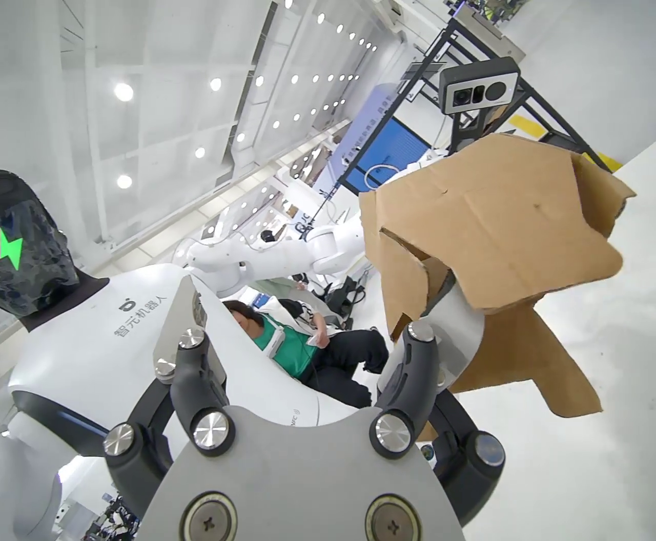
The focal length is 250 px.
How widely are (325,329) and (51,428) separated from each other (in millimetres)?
1169

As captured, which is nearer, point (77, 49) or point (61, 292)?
point (61, 292)

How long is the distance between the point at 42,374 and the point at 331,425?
15.04 inches

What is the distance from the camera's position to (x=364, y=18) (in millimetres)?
5192

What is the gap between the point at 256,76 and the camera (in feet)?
14.24

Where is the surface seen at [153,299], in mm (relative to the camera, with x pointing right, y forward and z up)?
(-235, 360, -55)

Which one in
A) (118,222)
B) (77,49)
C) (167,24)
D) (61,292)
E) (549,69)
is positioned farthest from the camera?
(118,222)

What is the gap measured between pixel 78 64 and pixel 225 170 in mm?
3037

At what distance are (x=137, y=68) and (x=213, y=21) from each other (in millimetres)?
1265

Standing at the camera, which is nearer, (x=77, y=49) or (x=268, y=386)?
(x=268, y=386)

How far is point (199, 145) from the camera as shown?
434.8cm

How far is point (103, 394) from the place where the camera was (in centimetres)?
27.6

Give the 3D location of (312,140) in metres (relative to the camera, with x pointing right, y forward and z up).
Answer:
(-0.042, 6.189, 3.107)

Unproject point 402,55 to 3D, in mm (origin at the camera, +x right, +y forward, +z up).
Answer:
(1974, 5099, 4581)

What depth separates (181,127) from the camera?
152.01 inches

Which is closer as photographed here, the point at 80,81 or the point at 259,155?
the point at 80,81

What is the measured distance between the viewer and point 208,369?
3.19 inches

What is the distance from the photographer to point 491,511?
0.883ft

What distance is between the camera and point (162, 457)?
7.1cm

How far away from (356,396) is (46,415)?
1.07 meters

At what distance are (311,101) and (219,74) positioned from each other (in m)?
2.71

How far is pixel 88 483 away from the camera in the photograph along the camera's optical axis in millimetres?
3303

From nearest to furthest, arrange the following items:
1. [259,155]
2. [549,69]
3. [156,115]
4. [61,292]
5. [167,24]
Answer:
[61,292] → [549,69] → [167,24] → [156,115] → [259,155]
